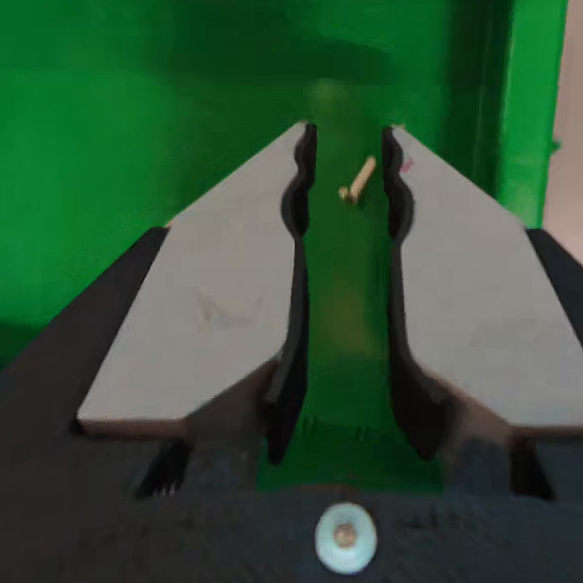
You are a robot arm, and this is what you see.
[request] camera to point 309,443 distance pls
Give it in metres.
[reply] 0.229 metres
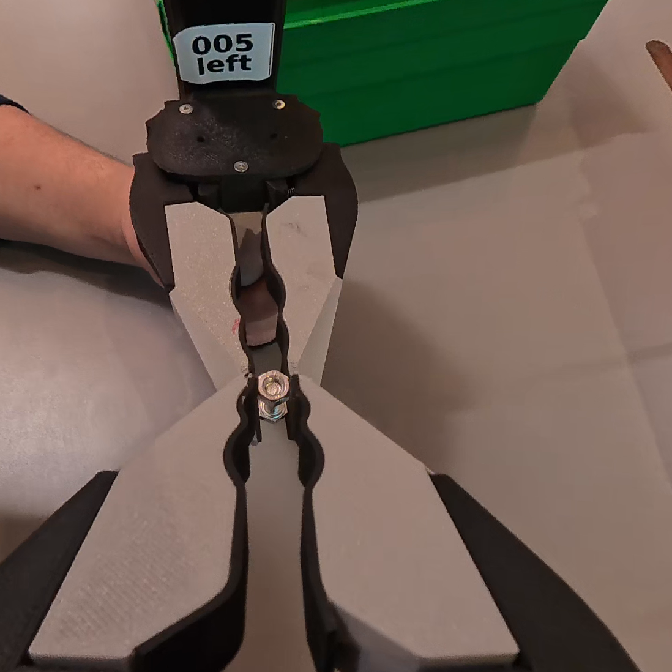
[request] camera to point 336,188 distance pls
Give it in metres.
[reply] 0.219 metres
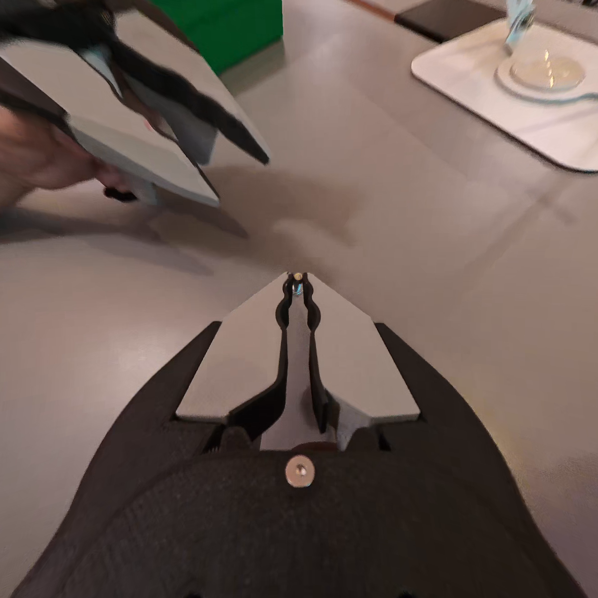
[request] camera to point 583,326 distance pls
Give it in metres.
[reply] 0.156 metres
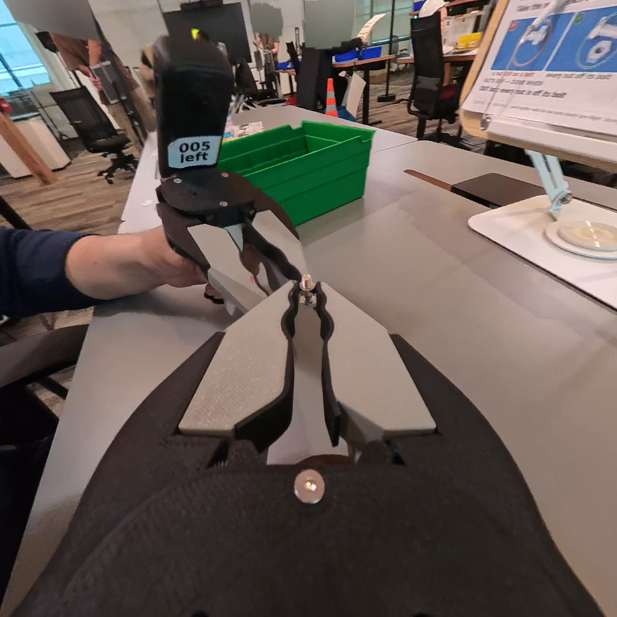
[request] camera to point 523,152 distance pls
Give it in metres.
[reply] 1.970 metres
